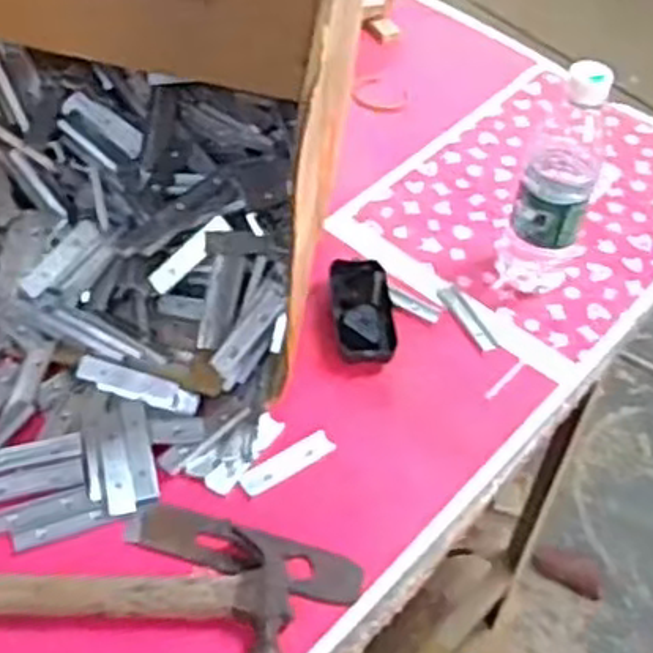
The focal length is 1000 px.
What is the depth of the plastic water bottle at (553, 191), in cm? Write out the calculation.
Opposite edges: (597, 61), (522, 295)
True span ≈ 21.2 cm
Span in the image = √((597 - 522)² + (295 - 61)²) = 246 px
Depth = focal length × true span / span in the image = 1000 × 21.2 / 246 = 86.2 cm
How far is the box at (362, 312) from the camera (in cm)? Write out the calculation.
Opposite edges: (353, 259), (369, 364)
True span ≈ 9.4 cm
Span in the image = √((369 - 353)² + (364 - 259)²) = 106 px
Depth = focal length × true span / span in the image = 1000 × 9.4 / 106 = 88.7 cm
